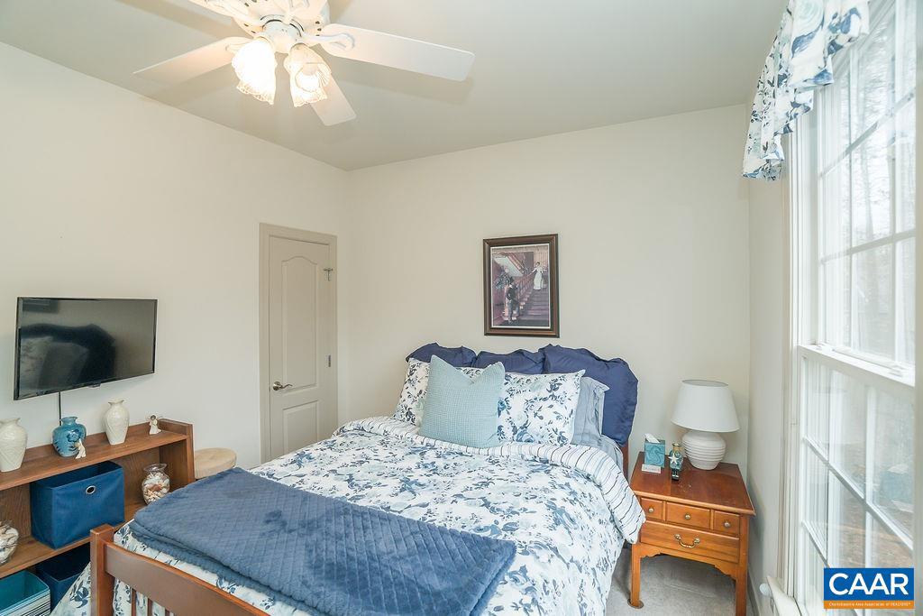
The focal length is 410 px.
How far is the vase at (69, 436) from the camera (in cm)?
203.0
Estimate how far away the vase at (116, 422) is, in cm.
220.0
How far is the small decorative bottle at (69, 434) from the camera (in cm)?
203.0
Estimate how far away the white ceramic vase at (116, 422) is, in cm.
220.0
